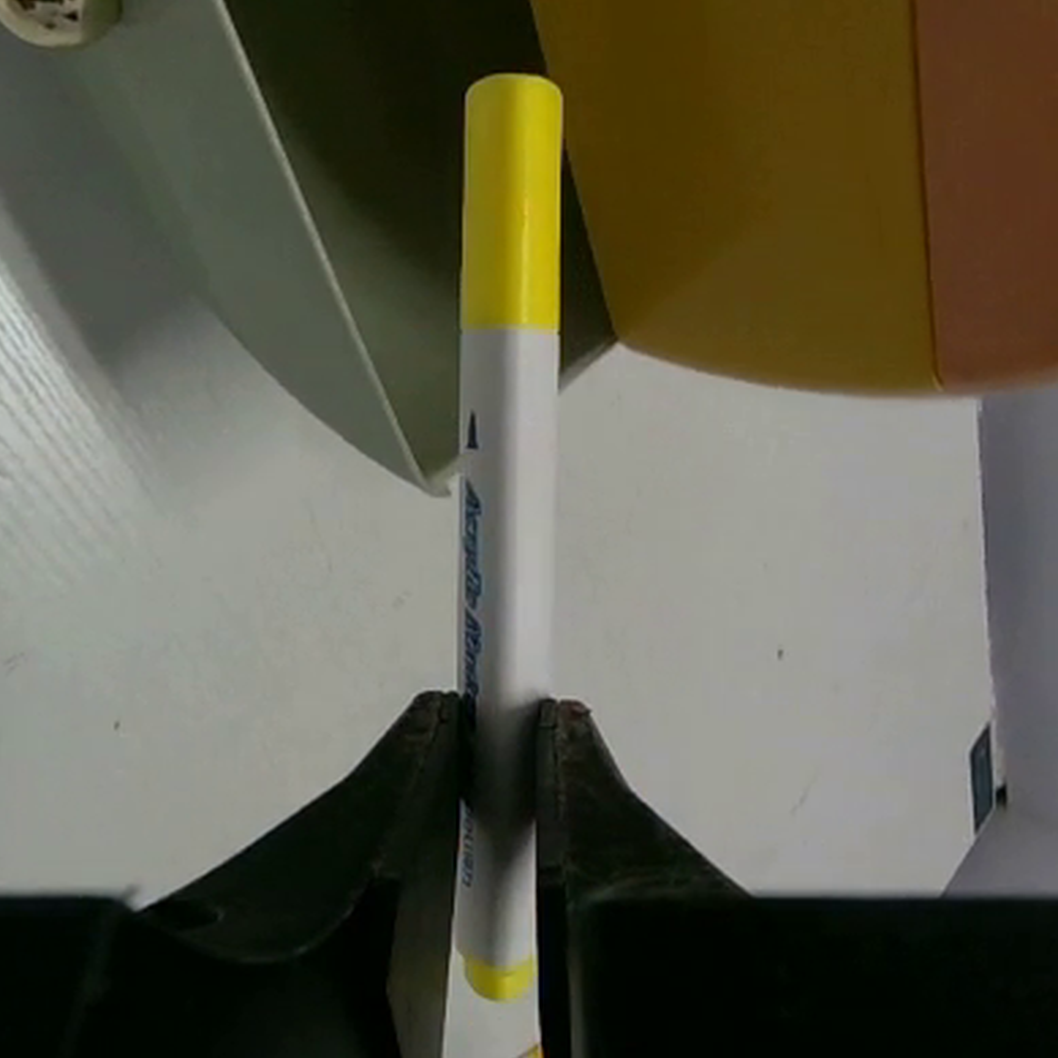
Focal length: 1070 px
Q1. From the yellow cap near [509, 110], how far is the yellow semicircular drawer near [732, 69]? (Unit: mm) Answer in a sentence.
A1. Going straight from the yellow cap near [509, 110] to the yellow semicircular drawer near [732, 69] covers 76 mm.

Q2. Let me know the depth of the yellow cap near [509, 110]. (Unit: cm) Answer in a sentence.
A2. The yellow cap near [509, 110] lies at roughly 13.1 cm from the camera.

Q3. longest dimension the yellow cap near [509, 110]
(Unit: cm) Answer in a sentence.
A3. At full length, the yellow cap near [509, 110] measures close to 3.0 cm.

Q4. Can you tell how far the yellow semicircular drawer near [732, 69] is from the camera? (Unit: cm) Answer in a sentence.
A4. In this image, the depth of the yellow semicircular drawer near [732, 69] is roughly 18.7 cm.

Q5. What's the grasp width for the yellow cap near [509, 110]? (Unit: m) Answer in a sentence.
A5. The width across the yellow cap near [509, 110] works out to 0.012 m.

